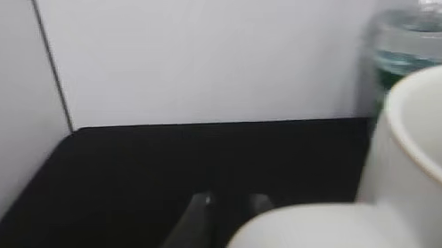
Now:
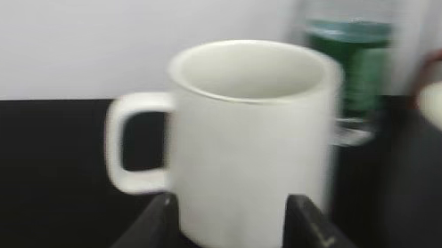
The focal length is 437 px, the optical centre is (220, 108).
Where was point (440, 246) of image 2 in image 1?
out of view
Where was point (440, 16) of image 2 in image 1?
out of view
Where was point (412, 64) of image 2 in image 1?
out of view
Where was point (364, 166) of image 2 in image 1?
out of view
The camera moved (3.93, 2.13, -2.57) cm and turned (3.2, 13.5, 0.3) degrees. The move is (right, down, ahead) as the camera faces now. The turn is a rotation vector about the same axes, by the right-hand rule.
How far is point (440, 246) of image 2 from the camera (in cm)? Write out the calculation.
Same point in image 1: out of view, so can't triangulate
Estimated depth ≈ 23.2 cm
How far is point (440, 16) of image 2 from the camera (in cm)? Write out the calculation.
Same point in image 1: out of view, so can't triangulate
Estimated depth ≈ 43.3 cm
